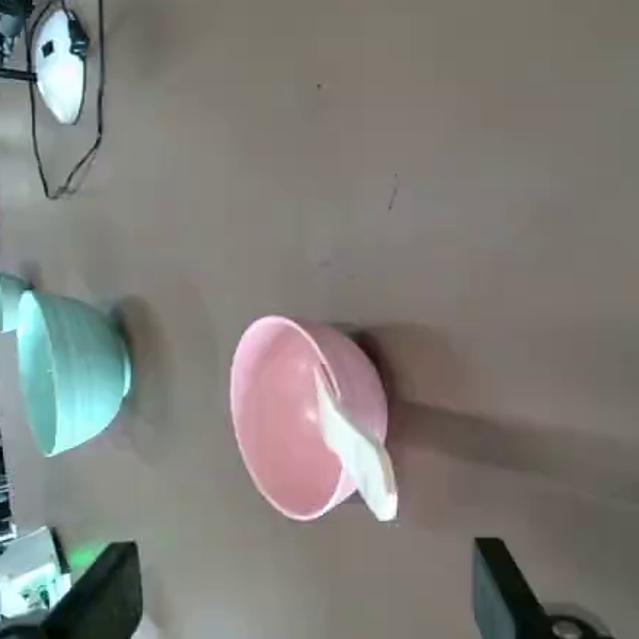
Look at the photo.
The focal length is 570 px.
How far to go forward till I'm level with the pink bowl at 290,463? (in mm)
207 millimeters
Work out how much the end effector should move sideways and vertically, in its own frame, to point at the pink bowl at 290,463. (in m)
0.026 meters left; 0.048 meters down
